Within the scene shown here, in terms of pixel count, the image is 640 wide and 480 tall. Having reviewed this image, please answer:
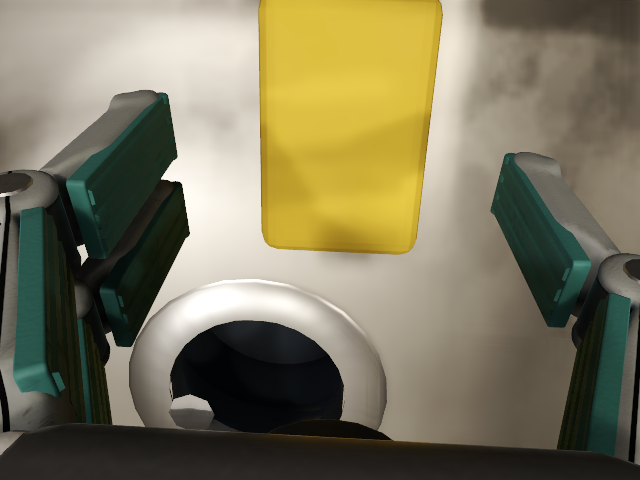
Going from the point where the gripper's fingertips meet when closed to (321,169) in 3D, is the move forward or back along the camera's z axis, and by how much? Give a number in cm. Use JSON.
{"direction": "forward", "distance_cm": 5.2}

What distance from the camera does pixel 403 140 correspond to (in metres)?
0.178

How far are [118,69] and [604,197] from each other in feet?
0.683

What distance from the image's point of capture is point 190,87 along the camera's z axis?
20.4cm

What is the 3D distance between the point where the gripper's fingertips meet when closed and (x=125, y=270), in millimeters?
55

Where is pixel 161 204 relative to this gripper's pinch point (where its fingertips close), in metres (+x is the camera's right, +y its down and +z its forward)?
(-0.047, 0.002, 0.002)

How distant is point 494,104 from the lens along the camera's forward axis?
7.92 inches

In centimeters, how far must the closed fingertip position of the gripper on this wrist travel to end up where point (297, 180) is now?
5.6

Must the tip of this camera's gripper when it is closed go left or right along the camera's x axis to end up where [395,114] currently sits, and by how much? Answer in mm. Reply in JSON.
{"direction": "right", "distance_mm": 22}

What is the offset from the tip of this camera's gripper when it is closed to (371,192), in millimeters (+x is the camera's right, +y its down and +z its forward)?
(15, -6, 54)

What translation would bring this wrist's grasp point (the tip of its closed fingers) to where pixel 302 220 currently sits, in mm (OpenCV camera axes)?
(-11, 4, 60)

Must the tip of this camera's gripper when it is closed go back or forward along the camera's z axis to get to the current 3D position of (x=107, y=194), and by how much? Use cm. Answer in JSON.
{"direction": "back", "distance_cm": 3.2}

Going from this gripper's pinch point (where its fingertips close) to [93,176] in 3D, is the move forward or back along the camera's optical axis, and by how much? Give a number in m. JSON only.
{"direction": "back", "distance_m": 0.038}

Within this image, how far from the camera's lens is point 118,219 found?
0.344 ft

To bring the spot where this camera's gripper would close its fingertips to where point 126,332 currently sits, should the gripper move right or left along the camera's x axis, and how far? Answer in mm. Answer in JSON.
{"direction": "left", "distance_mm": 48}

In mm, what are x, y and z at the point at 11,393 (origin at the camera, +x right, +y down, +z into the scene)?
(-35, 18, 58)

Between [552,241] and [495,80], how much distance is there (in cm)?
11.4

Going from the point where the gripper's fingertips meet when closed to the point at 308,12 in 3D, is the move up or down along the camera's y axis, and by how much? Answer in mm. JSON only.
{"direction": "up", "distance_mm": 62}

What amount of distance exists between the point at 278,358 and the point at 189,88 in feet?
0.803

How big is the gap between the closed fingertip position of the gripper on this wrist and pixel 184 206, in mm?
46
